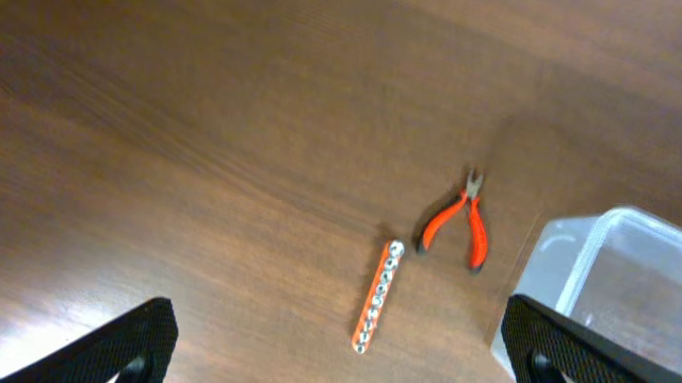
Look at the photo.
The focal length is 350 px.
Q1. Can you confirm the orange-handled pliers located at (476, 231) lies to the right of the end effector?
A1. Yes

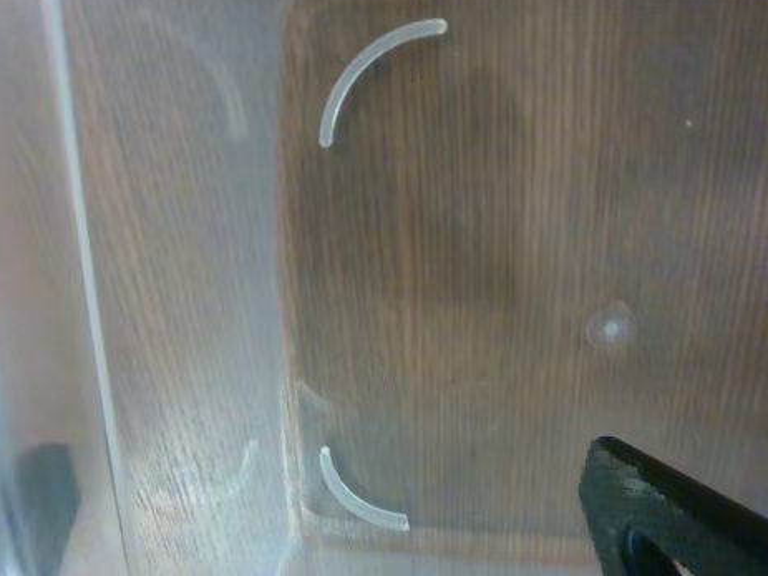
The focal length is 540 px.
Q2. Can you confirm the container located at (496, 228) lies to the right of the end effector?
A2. Yes

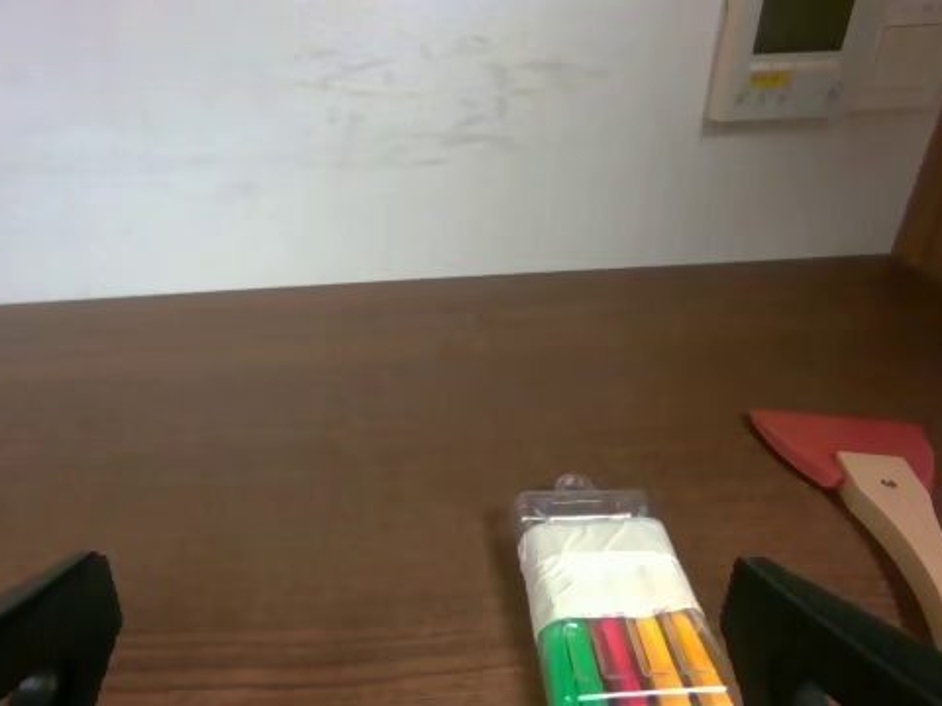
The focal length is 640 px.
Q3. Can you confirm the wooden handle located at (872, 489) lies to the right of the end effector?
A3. Yes

